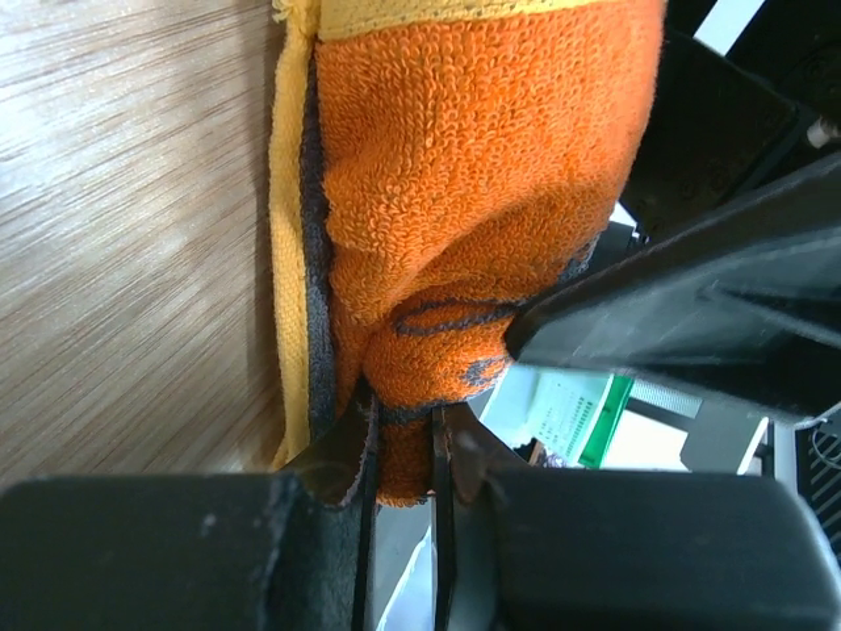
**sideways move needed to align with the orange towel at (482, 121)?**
It comes to 1.3 centimeters right.

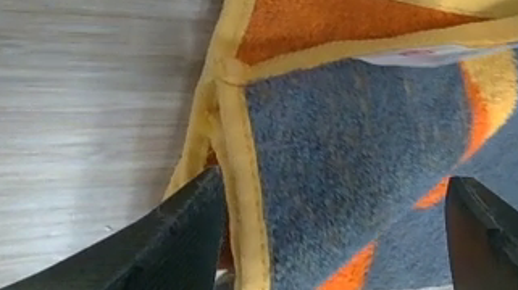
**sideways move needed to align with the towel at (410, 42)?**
It comes to 1.9 centimeters right.

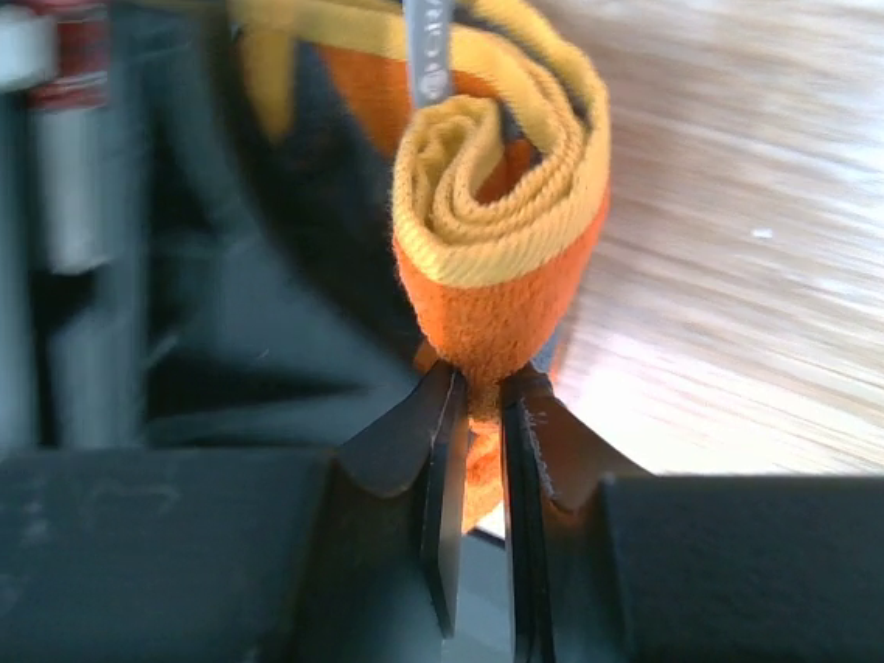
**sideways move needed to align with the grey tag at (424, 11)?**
It comes to 1.2 centimeters left.

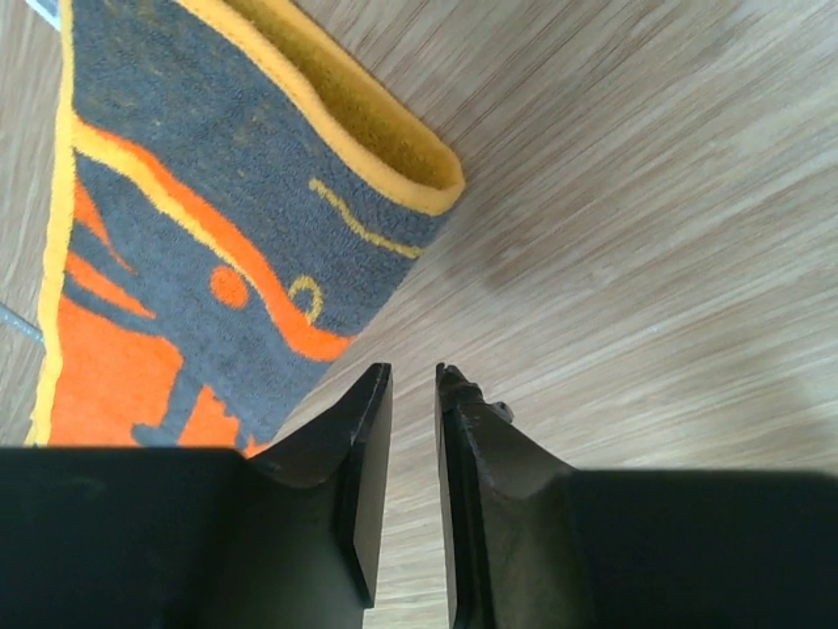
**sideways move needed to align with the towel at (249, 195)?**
It comes to 5.4 centimeters left.

